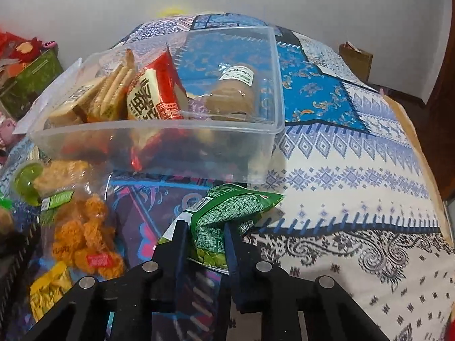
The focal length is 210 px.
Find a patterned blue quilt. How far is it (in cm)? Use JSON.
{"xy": [354, 170], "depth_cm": 14.2}
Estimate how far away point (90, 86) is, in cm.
18.6
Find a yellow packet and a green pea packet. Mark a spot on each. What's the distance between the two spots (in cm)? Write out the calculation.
Yellow packet: at (49, 287), depth ≈ 9.7 cm
Green pea packet: at (226, 210), depth ≈ 11.4 cm
Gap in the image plane ≈ 13.2 cm
Depth gap = 11.4 - 9.7 = 1.7 cm
Distance = sqrt(gap in the image plane^2 + depth gap^2) = sqrt(13.2^2 + 1.7^2) = 13.3 cm
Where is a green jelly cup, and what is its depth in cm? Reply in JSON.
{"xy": [27, 180], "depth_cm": 17.4}
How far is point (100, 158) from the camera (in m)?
0.178
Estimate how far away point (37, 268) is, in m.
0.136
